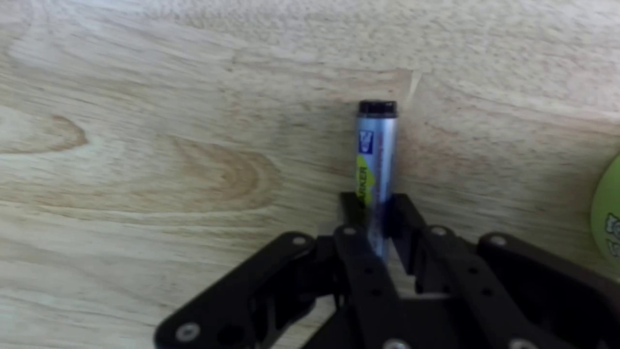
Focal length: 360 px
### Please estimate how far point (28, 318) lies from the marker near (377, 150).
around 8.4 inches

### Tell me the distance from the camera to the marker near (377, 150).
around 6.1 inches

### depth from camera for point (486, 181)
around 6.9 inches

